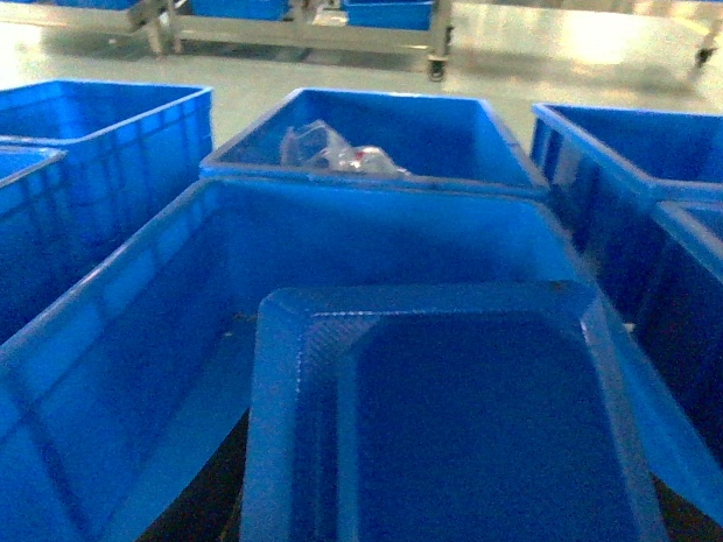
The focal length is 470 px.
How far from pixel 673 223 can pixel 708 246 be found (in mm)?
61

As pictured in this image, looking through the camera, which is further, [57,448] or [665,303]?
[665,303]

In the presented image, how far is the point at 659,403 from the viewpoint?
0.735ft

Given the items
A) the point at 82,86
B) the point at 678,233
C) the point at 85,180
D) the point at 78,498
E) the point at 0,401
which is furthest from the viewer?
the point at 82,86

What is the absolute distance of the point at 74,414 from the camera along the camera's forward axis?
0.272 metres

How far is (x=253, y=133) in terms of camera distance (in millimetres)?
583

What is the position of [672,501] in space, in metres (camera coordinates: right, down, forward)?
(0.043, 0.032, 0.064)

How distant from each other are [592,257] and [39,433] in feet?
1.987

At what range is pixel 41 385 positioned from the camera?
24.8 cm

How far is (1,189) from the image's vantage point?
424 millimetres

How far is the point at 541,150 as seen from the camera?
819mm

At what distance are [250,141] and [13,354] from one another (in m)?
0.383

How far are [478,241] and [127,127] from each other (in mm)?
479

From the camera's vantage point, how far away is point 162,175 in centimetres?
75.1

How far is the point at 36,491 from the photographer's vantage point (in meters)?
0.252

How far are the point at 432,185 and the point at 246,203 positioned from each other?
184 millimetres

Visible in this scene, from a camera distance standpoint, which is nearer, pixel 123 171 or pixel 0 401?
pixel 0 401

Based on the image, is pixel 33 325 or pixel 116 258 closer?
pixel 33 325

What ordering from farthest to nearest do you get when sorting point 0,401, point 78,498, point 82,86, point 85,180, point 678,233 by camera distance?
point 82,86 > point 85,180 > point 678,233 > point 78,498 > point 0,401

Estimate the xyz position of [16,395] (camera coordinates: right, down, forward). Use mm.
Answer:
(-171, 62, 234)

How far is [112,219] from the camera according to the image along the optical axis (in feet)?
2.058

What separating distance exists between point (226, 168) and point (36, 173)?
0.618 feet

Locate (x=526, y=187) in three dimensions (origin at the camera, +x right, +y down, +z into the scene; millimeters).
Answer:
(164, -84, 467)
